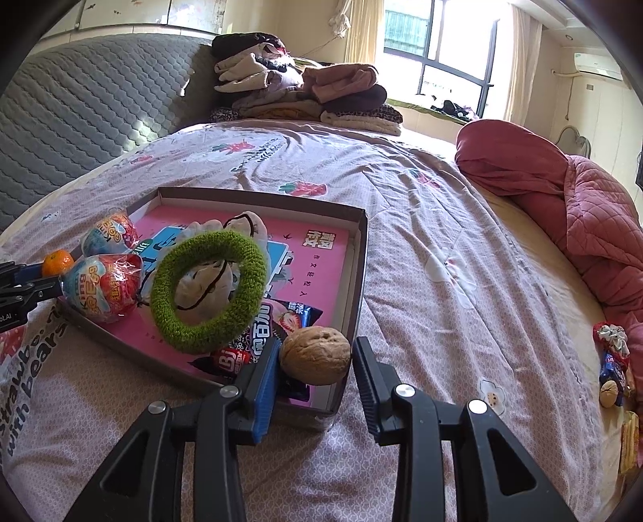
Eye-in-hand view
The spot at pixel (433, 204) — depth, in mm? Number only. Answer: 372
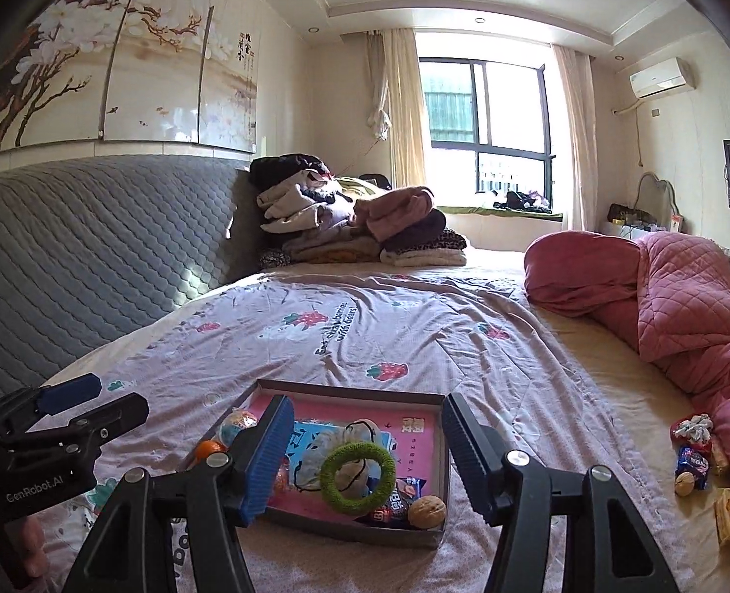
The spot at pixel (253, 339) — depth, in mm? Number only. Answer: 655
